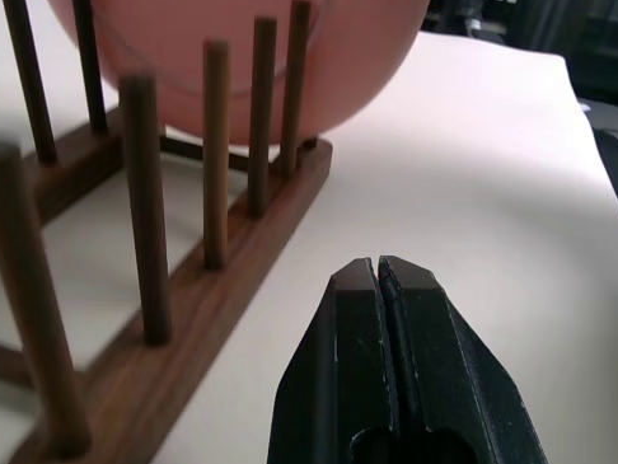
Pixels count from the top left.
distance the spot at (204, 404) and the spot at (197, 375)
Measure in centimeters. They're about 0.9 centimeters apart.
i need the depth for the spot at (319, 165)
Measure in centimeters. Roughly 26.3 centimeters.
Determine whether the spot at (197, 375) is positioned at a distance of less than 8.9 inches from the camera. yes
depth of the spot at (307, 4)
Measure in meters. Estimated at 0.202 meters.
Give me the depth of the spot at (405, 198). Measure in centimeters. It's 27.6 centimeters away.
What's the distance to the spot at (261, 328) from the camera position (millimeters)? About 187 millimeters from the camera.
